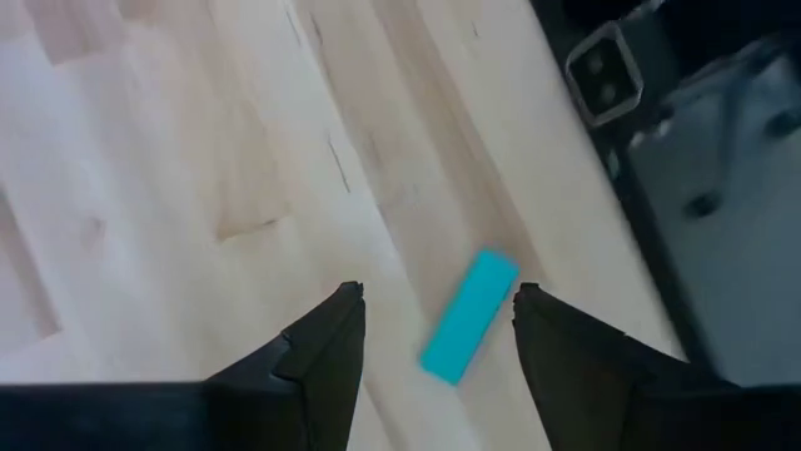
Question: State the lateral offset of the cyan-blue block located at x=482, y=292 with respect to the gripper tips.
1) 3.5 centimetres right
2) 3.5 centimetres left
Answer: 1)

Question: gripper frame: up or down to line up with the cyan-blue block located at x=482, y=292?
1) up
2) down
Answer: 2)

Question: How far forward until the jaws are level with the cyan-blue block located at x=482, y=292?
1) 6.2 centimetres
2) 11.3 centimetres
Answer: 2)

